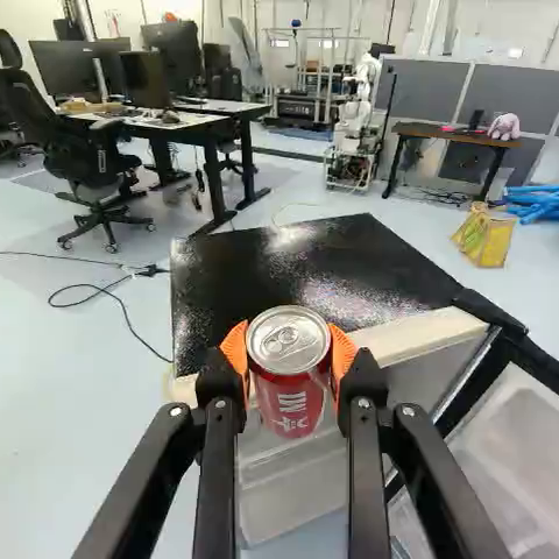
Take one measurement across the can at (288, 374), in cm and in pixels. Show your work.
Real size ≈ 10.1 cm
Edge pixels: (288, 305), (288, 437)
Size in pixels = 437 - 305 = 132 px
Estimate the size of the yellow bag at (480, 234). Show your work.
Real size ≈ 37.9 cm
Edge pixels: (461, 225), (508, 247)
Size in pixels = sqrt((508 - 461)^2 + (247 - 225)^2) = 52 px
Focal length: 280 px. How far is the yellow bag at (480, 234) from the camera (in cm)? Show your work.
Depth = focal length * real size / size in pixels = 280 * 37.9 / 52 = 204.1 cm
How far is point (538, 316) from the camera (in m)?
1.603
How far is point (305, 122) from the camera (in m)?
5.455
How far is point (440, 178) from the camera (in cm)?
312.6
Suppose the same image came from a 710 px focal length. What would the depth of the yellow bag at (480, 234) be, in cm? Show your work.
Depth = focal length * real size / size in pixels = 710 * 37.9 / 52 = 517.5 cm
